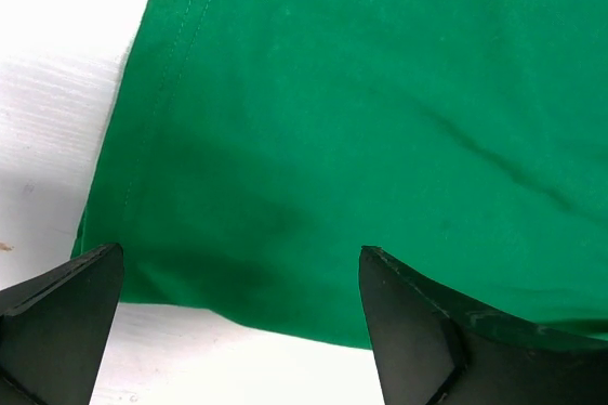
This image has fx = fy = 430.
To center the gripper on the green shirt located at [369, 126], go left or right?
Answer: right
